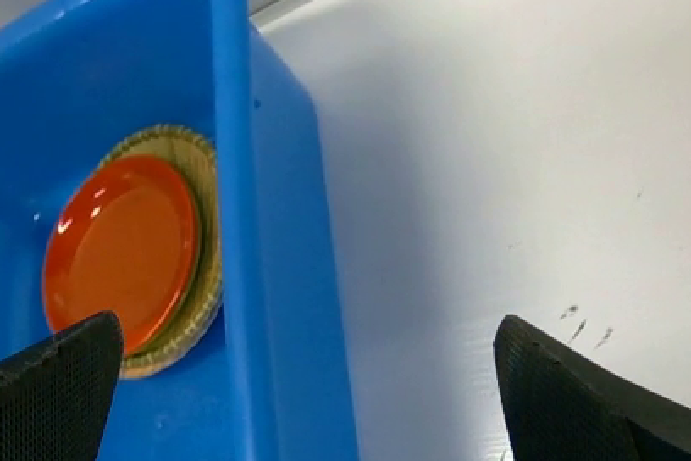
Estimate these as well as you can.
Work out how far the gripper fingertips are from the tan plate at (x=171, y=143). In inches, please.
approx. 14.4 in
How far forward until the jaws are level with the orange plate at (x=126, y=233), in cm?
approx. 23.6 cm
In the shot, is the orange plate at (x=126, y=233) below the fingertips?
no
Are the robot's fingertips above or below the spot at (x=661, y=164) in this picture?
below
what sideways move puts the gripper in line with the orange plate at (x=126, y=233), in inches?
left by 5.7 in
